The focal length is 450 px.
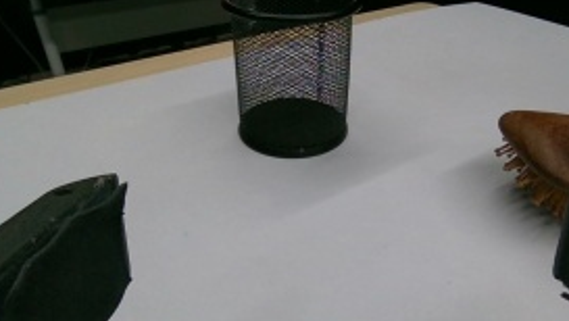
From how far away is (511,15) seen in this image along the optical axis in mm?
605

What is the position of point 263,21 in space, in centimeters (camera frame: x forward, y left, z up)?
(26.7, 1.2, 8.0)

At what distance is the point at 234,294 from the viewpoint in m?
0.218

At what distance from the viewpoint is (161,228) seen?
26.1 centimetres

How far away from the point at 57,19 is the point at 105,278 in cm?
169.1

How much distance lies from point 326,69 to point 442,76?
199mm

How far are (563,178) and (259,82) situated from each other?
0.186 metres

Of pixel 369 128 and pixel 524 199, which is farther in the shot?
pixel 369 128

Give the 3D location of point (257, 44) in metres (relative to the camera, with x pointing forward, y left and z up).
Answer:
(0.282, 0.016, 0.070)

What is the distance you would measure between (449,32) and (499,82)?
0.145 meters

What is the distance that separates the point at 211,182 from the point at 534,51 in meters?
0.406

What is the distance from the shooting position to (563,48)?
0.500 meters

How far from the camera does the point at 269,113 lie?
1.003 feet

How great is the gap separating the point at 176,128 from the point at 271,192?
0.115 m

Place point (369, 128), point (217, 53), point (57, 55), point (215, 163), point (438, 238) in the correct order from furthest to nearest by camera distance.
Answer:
point (57, 55)
point (217, 53)
point (369, 128)
point (215, 163)
point (438, 238)

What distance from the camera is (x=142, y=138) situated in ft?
1.134

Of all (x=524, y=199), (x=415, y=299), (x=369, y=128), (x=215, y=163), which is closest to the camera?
(x=415, y=299)

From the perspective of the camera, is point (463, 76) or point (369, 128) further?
point (463, 76)

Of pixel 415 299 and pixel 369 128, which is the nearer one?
pixel 415 299

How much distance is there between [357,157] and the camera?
320 millimetres

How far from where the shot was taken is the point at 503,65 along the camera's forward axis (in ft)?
1.506

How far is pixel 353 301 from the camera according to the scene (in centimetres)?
21.3

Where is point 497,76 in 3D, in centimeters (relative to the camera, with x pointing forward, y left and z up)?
(43.9, -21.0, 8.3)
